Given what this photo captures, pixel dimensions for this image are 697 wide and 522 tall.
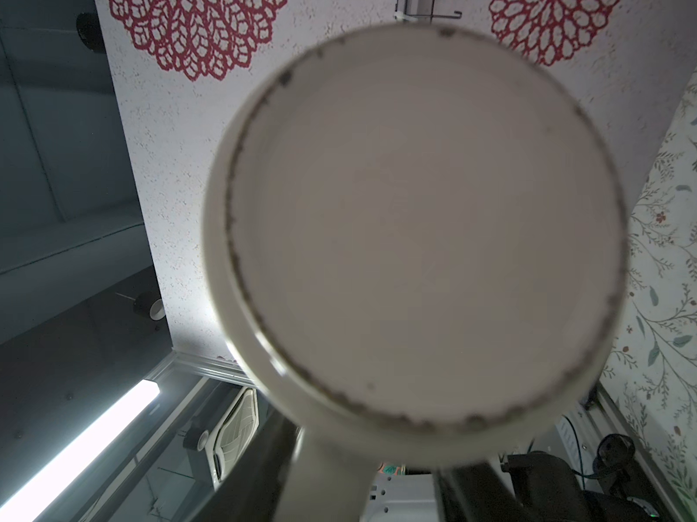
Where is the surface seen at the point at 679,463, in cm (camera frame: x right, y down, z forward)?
(34.6, 19.8, 29.2)

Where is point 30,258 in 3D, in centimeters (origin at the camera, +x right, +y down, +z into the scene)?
(-185.4, -1.7, 180.5)

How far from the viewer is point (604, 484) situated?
0.369 metres

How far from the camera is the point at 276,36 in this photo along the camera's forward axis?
49.6 cm

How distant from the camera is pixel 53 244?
1.988 meters

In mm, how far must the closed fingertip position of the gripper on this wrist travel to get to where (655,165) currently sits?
518

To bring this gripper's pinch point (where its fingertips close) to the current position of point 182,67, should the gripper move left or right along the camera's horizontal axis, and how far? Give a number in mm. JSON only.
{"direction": "left", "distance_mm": 313}

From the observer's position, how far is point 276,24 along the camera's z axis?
1.607 feet

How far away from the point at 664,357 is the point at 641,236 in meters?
0.149

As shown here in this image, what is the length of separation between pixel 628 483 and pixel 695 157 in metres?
0.367

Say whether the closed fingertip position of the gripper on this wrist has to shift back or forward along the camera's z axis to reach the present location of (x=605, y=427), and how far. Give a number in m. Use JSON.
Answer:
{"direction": "forward", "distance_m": 0.302}

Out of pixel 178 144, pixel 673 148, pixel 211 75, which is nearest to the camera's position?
pixel 673 148

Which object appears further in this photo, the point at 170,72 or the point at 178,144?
the point at 178,144

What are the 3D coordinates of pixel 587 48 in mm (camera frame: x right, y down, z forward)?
(346, -289, 400)

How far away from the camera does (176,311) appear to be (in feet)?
2.632

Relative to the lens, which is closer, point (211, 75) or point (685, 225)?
point (685, 225)

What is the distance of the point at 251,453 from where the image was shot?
73 mm

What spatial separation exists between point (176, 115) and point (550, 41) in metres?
0.665

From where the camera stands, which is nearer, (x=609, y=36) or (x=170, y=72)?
(x=609, y=36)

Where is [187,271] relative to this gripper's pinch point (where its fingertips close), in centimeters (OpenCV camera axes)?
(-39.7, -2.4, 64.4)

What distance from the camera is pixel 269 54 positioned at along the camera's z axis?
51.0cm

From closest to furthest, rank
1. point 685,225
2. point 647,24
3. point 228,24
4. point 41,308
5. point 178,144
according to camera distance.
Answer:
point 685,225
point 647,24
point 228,24
point 178,144
point 41,308

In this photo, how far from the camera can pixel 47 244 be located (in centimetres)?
197.6

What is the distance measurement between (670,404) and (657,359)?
0.045 m

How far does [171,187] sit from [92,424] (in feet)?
1.648

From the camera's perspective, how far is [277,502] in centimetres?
6.9

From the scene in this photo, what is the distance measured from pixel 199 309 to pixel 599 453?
2.728 ft
